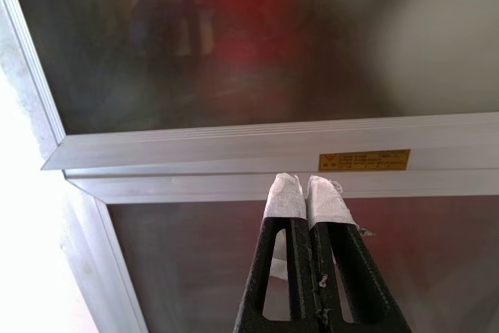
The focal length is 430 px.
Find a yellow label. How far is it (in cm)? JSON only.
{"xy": [389, 160], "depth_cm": 42.5}
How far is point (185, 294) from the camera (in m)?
0.562
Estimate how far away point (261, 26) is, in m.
0.347
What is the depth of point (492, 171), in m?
0.435
